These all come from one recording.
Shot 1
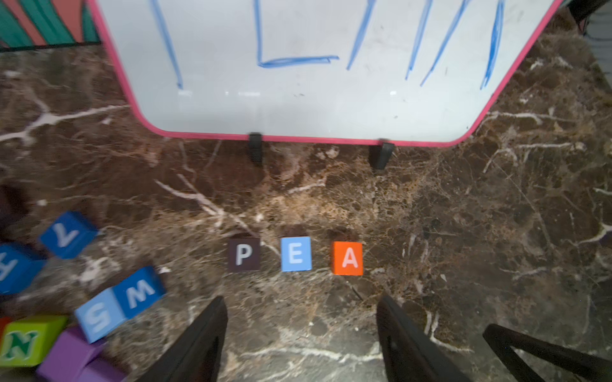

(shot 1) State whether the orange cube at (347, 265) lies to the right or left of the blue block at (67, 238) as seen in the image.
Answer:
Right
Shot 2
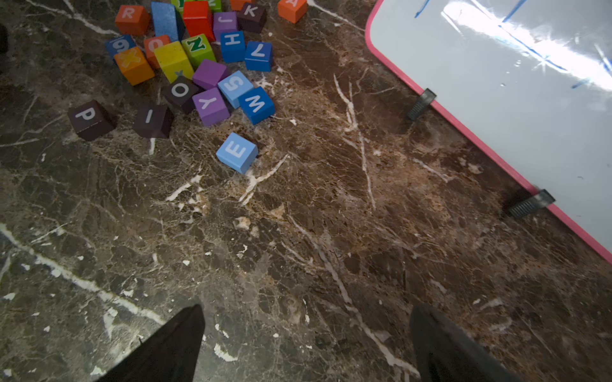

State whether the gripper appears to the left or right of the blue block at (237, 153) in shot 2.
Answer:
Right
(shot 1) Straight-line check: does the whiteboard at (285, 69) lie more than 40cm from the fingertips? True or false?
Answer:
False
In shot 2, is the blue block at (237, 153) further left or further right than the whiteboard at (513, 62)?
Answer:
Left
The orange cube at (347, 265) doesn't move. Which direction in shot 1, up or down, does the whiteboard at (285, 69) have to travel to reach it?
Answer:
Down
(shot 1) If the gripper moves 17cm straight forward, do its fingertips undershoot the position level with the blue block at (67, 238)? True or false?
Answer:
False
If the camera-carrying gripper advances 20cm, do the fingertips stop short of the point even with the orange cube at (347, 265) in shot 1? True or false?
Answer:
False
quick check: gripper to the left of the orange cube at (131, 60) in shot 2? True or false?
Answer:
False
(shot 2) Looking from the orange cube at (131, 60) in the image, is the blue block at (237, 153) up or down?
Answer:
Down
